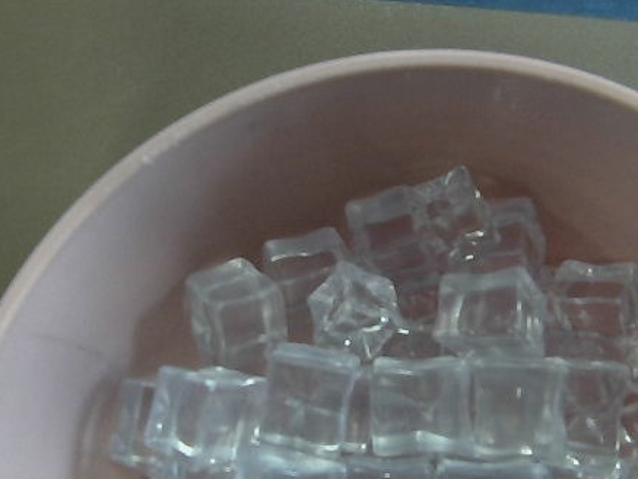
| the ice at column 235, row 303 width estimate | 1.0 in. |
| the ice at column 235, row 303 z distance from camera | 7.3 in. |
